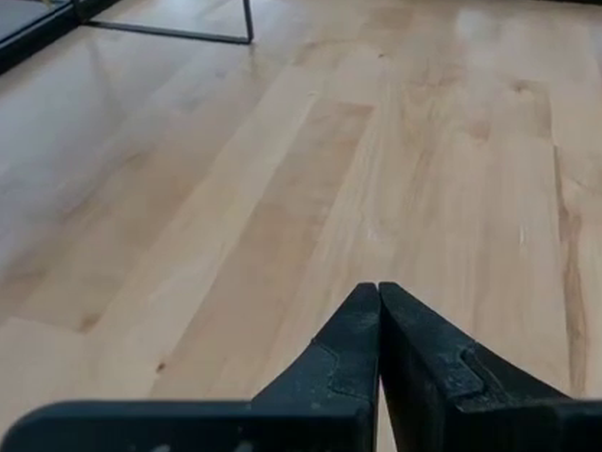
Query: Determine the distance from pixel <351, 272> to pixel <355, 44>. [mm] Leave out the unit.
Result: 291
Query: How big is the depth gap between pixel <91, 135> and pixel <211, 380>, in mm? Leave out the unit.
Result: 153
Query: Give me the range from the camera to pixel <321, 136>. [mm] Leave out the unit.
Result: 359
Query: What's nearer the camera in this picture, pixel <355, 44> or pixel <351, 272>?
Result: pixel <351, 272>
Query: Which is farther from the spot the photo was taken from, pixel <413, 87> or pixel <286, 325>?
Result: pixel <413, 87>
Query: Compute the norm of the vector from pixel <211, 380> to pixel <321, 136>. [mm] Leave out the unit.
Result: 204
